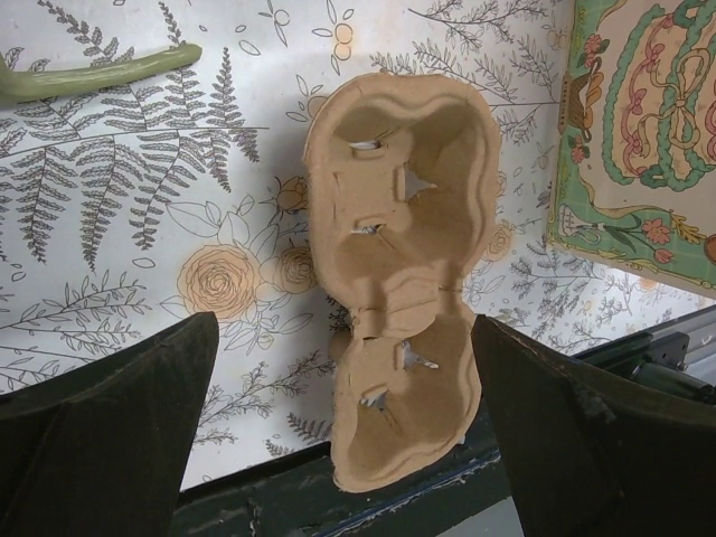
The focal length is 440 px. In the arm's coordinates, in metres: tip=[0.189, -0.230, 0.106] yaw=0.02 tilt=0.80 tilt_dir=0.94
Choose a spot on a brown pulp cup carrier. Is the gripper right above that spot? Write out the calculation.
Brown pulp cup carrier: at (394, 252)
Where the gripper would land: (255, 268)
Error right in the image ≈ 0.065 m
Error up in the image ≈ 0.007 m
Image right, in the arm's axes = (cos(yaw), sin(yaw)) = (cos(0.02), sin(0.02)) = (1.000, 0.020)
Image up, in the arm's axes = (-sin(yaw), cos(yaw)) = (-0.020, 1.000)
Move = error right × image right + error up × image up = 0.065 × (1.000, 0.020) + 0.007 × (-0.020, 1.000) = (0.065, 0.008) m
Goal = tip + move = (0.189, -0.230) + (0.065, 0.008) = (0.254, -0.222) m
Length of the move = √(0.065² + 0.008²) = 0.065 m
Lined up (within 0.02 m)? 0.065 ≥ 0.02, so no
